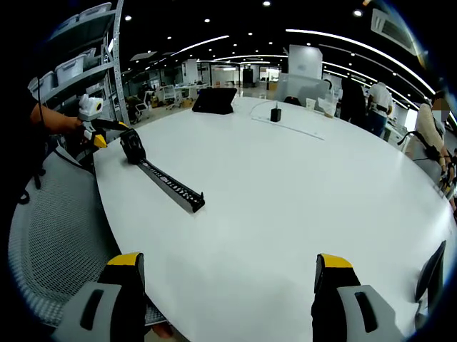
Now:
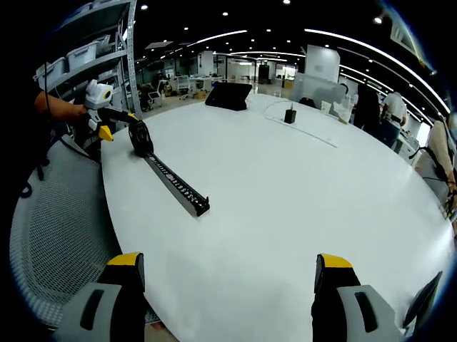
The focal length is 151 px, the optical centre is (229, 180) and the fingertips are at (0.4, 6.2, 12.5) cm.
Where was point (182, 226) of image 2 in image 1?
[179, 224]
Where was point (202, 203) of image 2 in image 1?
[198, 199]
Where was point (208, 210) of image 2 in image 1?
[204, 206]
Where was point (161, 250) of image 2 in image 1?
[160, 252]
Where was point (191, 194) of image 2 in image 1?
[185, 192]
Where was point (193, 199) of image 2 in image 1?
[188, 197]
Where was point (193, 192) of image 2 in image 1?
[187, 190]
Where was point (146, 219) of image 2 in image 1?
[144, 220]
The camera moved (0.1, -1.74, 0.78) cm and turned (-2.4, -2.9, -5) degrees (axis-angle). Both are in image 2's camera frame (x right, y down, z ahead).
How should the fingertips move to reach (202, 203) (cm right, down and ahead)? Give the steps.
Match in image 1: (198, 199)
Lens distortion: small
With the camera's turn undone = (198, 199) rotated by (2.4, 2.9, 5) degrees = (205, 190)
Parallax in y = 190 − 203 = -13 px
Pixels from centre = 190 − 180 = 10 px
Depth = (focal length × move down − pixels from centre × move ahead) ÷ parallax = (151 × (-1.74) − 10 × 0.78) ÷ (-13) = (-262.74 − 7.8) ÷ (-13) = -270.54 ÷ (-13) = 20.8 cm
Right of the camera = (x − centre x) × depth ÷ focal length = (202 − 229) × 20.8 ÷ 151 = -3.7 cm
Down from the camera = (y − centre y) × depth ÷ focal length = (203 − 180) × 20.8 ÷ 151 = 3.2 cm
From the fingertips = (right, down, depth) − fingertips = (-3.7, 3.2, 20.8) − (0.4, 6.2, 12.5) = (-4.1, -3.0, 8.3) cm
Would the fingertips close on that exact spot? no
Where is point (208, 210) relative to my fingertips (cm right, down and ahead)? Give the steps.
Match in image 1: (204, 206)
Lens distortion: small
With the camera's turn undone = (204, 206) rotated by (2.4, 2.9, 5) degrees = (210, 197)
Parallax in y = 197 − 210 = -13 px
Pixels from centre = 197 − 180 = 17 px
Depth = (focal length × move down − pixels from centre × move ahead) ÷ parallax = (151 × (-1.74) − 17 × 0.78) ÷ (-13) = (-262.74 − 13.26) ÷ (-13) = -276 ÷ (-13) = 21.2 cm
Right of the camera = (x − centre x) × depth ÷ focal length = (208 − 229) × 21.2 ÷ 151 = -2.9 cm
Down from the camera = (y − centre y) × depth ÷ focal length = (210 − 180) × 21.2 ÷ 151 = 4.2 cm
From the fingertips = (right, down, depth) − fingertips = (-2.9, 4.2, 21.2) − (0.4, 6.2, 12.5) = (-3.3, -2.0, 8.7) cm
Would the fingertips close on that exact spot? no
